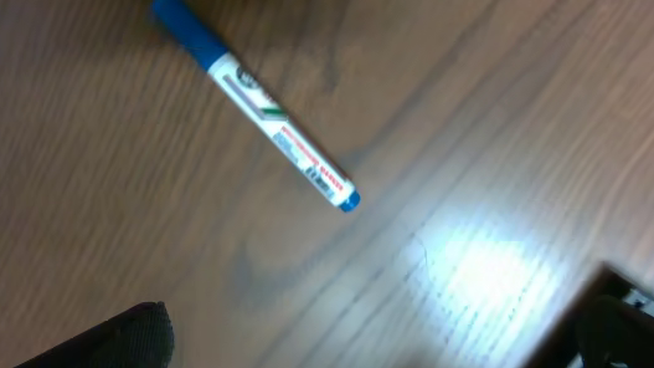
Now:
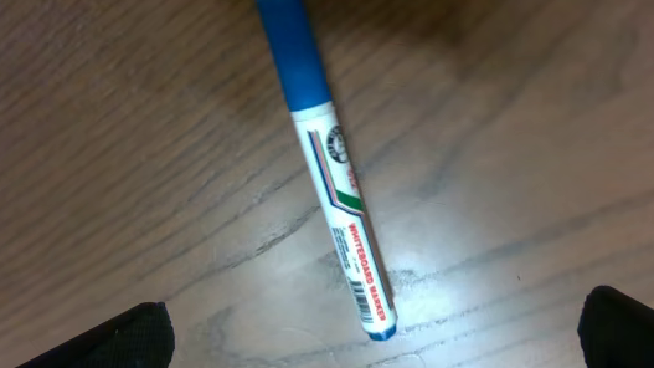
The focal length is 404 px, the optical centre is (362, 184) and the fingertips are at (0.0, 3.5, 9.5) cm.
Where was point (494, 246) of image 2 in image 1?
[402, 101]
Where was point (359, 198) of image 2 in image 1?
[280, 108]
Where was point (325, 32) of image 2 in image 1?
[208, 13]
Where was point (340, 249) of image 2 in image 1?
[285, 149]
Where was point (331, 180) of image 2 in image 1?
[253, 103]
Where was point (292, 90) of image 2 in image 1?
[199, 56]
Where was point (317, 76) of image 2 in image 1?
[210, 39]
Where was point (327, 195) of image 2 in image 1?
[255, 115]
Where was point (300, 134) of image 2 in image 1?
[219, 82]
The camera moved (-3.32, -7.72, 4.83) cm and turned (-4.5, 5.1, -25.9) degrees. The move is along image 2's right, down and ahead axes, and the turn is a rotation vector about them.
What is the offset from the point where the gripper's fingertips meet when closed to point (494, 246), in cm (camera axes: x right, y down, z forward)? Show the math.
In image 1: (402, 101)
Lens distortion: small
With the camera's turn undone = (402, 101) rotated by (4.5, -5.1, 25.9) degrees = (407, 88)
Shift in y = 88 - 246 = -158 px
Pixels from centre = 88 - 184 = -96 px
Depth = (focal length · move down - pixels from centre · move ahead) / shift = (404 · (-7.72) - (-96) · 4.83) / (-158) = (-3118.88 - (-463.68)) / (-158) = -2655.2 / (-158) = 16.8 cm
Right of the camera = (x - centre x) · depth / focal length = (494 - 362) · 16.8 / 404 = 5.5 cm
Down from the camera = (y - centre y) · depth / focal length = (246 - 184) · 16.8 / 404 = 2.6 cm
From the fingertips = (right, down, depth) - fingertips = (5.5, 2.6, 16.8) - (0.0, 3.5, 9.5) = (5.5, -0.9, 7.3) cm
Between the fingers? no
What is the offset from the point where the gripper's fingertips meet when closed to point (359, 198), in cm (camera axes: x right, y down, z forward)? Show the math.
In image 1: (280, 108)
Lens distortion: small
With the camera's turn undone = (280, 108) rotated by (4.5, -5.1, 25.9) degrees = (292, 36)
Shift in y = 36 - 198 = -162 px
Pixels from centre = 36 - 184 = -148 px
Depth = (focal length · move down - pixels from centre · move ahead) / shift = (404 · (-7.72) - (-148) · 4.83) / (-162) = (-3118.88 - (-714.84)) / (-162) = -2404.04 / (-162) = 14.8 cm
Right of the camera = (x - centre x) · depth / focal length = (359 - 362) · 14.8 / 404 = -0.1 cm
Down from the camera = (y - centre y) · depth / focal length = (198 - 184) · 14.8 / 404 = 0.5 cm
From the fingertips = (right, down, depth) - fingertips = (-0.1, 0.5, 14.8) - (0.0, 3.5, 9.5) = (-0.1, -3.0, 5.3) cm
Between the fingers? no
